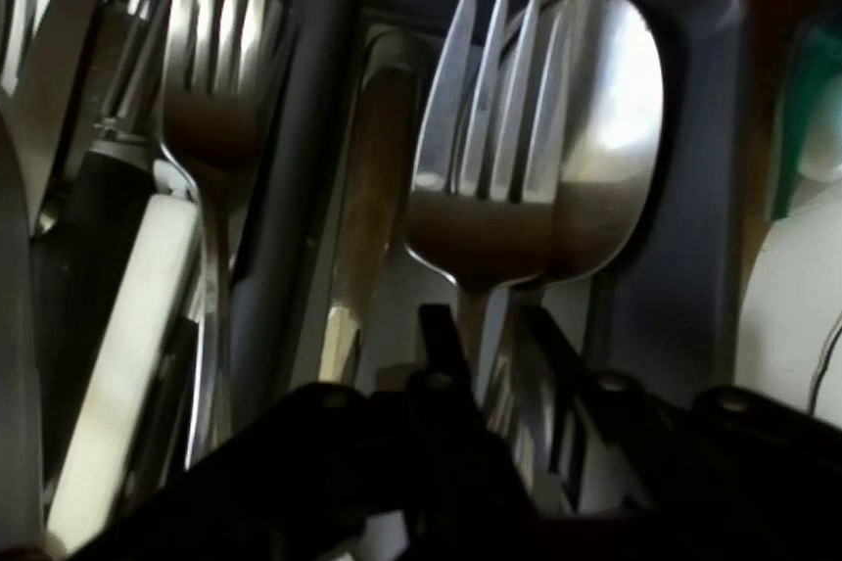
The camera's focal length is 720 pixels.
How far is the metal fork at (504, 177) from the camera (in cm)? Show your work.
True size ≈ 3.8 cm
Edge pixels: (415, 162), (556, 186)
Apparent size = sqrt((556 - 415)^2 + (186 - 162)^2) = 143 px
Depth = focal length * true size / apparent size = 720 * 3.8 / 143 = 19.1 cm
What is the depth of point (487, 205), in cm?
19.1
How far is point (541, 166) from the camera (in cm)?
19.3
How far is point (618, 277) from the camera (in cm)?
20.9
